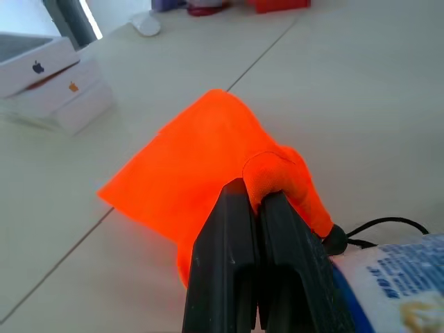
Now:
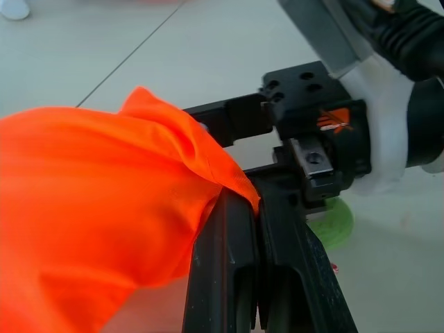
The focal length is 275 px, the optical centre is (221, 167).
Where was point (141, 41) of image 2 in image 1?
[261, 50]
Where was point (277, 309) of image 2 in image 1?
on the gripper
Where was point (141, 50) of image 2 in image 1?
[262, 59]
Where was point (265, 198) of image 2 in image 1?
on the gripper
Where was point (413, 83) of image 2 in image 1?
out of view
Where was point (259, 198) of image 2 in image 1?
on the gripper
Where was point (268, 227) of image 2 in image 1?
on the gripper
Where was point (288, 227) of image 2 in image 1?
on the gripper
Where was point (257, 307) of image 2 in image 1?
on the gripper
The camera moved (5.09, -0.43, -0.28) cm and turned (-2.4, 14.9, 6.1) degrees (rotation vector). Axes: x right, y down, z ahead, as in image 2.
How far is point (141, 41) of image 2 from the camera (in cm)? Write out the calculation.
In image 1: (261, 50)
Lens distortion: small
Without the rotation = (261, 50) rotated by (2.4, -14.9, -6.1) degrees = (176, 36)
Disparity in x = 176 − 141 = 35 px
Pixels from centre = 176 − 221 = -45 px
Depth = (focal length × move right − pixels from centre × move ahead) ÷ disparity = (275 × 5.09 − (-45) × (-0.28)) ÷ 35 = (1399.75 − 12.6) ÷ 35 = 1387.15 ÷ 35 = 39.6 cm
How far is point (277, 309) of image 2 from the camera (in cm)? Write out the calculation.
In image 1: it moves with the camera, so can't triangulate
Estimated depth ≈ 6.3 cm
